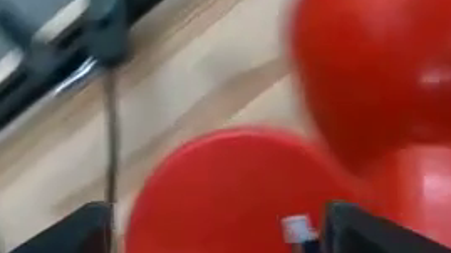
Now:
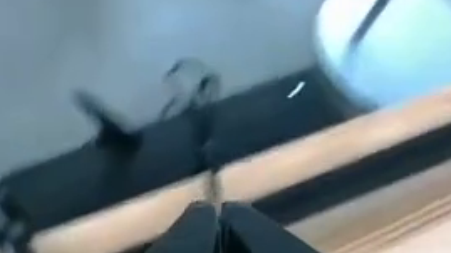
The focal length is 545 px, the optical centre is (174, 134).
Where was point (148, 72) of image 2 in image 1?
out of view
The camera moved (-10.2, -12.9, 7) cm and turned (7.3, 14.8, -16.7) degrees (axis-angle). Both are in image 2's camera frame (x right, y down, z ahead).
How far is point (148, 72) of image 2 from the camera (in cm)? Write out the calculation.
Match in image 1: out of view, so can't triangulate
Estimated depth ≈ 128.3 cm
